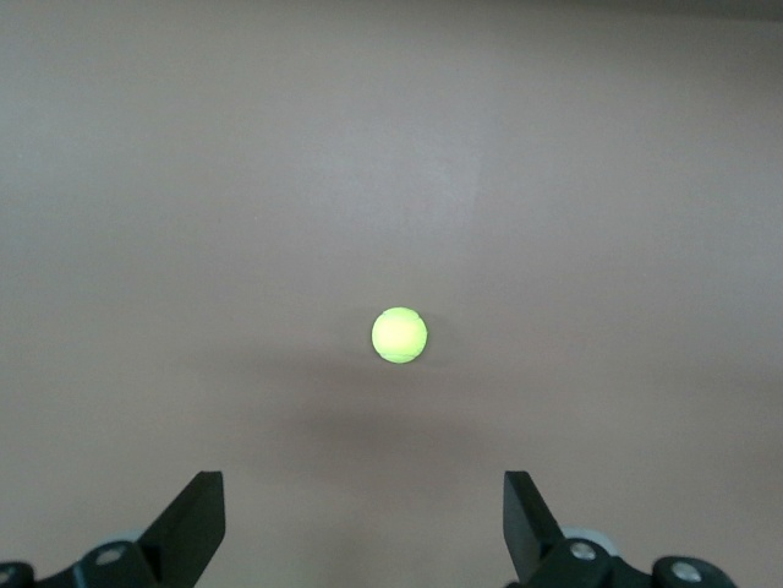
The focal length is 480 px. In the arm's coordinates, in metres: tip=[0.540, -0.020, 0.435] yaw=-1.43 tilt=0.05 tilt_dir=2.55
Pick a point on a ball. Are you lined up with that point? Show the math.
Ball: at (400, 335)
Where the gripper would land: (397, 310)
Offset right in the picture ≈ 0.002 m
Offset up in the picture ≈ -0.027 m
Picture right, in the arm's axes = (cos(yaw), sin(yaw)) = (cos(-1.43), sin(-1.43)) = (0.140, -0.990)
Picture up, in the arm's axes = (-sin(yaw), cos(yaw)) = (0.990, 0.140)
Move = offset right * picture right + offset up * picture up = 0.002 * (0.140, -0.990) + (-0.027) * (0.990, 0.140) = (-0.026, -0.006) m
Target = tip + move = (0.540, -0.020) + (-0.026, -0.006) = (0.514, -0.026) m
Length of the move = sqrt((-0.026)^2 + (-0.006)^2) = 0.027 m
Lined up (within 0.02 m)? 0.027 >= 0.02, so no
